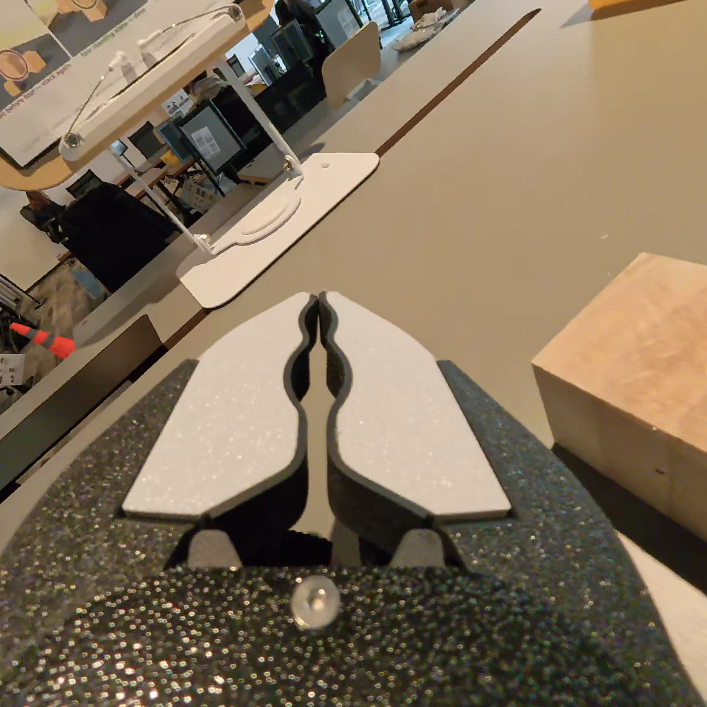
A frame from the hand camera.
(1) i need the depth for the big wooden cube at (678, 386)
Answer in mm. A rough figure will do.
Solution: 102 mm
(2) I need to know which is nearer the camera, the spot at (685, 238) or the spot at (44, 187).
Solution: the spot at (685, 238)
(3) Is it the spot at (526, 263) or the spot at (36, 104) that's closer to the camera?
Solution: the spot at (526, 263)
